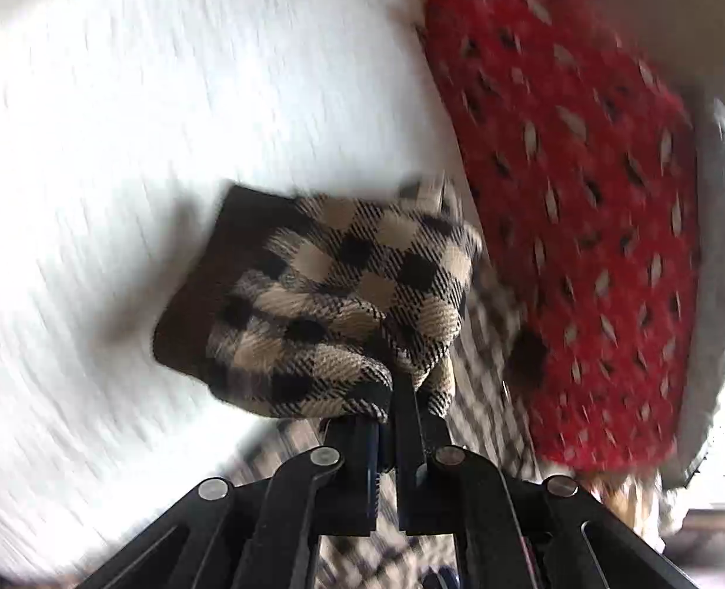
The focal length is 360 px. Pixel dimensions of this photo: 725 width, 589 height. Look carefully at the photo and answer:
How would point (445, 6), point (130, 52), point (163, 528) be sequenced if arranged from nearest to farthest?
1. point (163, 528)
2. point (130, 52)
3. point (445, 6)

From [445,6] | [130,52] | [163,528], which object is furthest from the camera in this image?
[445,6]

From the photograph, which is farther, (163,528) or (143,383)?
(143,383)

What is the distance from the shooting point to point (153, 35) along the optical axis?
0.398 feet

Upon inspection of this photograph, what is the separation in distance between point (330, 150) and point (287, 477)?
0.652 ft

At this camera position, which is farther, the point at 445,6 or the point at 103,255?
the point at 445,6

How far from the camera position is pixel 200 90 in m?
0.146

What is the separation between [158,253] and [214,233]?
0.030m

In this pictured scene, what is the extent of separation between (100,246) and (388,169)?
0.207 metres

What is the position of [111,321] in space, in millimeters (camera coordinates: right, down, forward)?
(-109, 12, 129)

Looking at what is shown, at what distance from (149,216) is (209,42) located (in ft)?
0.322

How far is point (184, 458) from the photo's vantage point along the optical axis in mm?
151

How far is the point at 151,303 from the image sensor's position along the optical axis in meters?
0.143

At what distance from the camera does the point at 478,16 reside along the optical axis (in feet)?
0.919

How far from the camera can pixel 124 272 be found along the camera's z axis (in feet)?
0.435

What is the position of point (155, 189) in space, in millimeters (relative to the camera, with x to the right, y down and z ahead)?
(-94, -46, 139)

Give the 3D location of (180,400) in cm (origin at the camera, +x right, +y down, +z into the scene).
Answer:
(-8.8, 5.0, 15.2)

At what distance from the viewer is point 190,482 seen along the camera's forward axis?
15.2cm

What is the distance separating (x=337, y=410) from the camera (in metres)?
0.103

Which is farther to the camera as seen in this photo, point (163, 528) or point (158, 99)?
point (158, 99)

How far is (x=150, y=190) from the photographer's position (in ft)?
0.450

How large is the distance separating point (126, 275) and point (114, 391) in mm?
51

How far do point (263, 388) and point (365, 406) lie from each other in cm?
3.4
